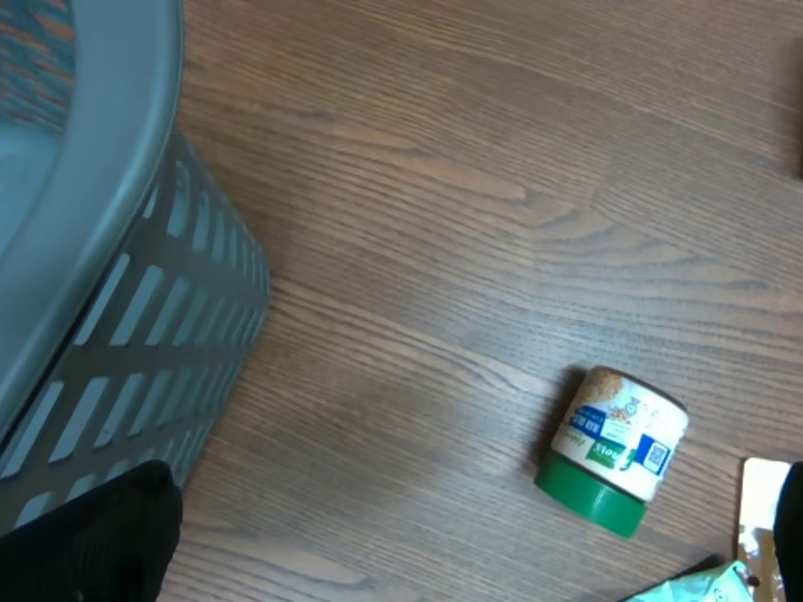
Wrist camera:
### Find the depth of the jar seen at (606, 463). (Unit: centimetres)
About 30.6 centimetres

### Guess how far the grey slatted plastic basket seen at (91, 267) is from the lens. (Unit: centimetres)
About 9.8 centimetres

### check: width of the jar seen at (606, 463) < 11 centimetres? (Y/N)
Y

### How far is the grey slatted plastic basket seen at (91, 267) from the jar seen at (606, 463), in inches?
About 10.8 inches

